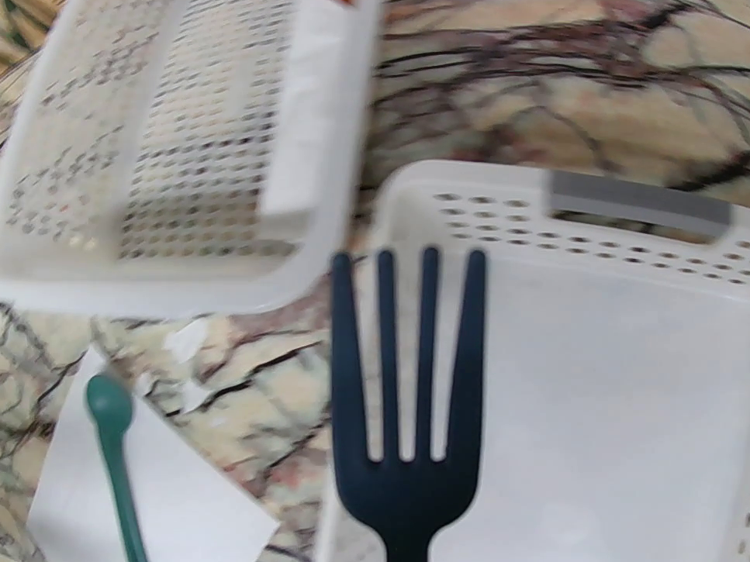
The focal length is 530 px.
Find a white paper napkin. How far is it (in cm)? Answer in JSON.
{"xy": [205, 531], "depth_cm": 29.6}
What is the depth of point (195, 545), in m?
0.297
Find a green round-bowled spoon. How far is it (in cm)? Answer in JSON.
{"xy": [108, 401], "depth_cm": 30.3}
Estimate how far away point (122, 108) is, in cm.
33.2
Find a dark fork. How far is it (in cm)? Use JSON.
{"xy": [399, 498], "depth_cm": 8.0}
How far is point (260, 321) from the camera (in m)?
0.304
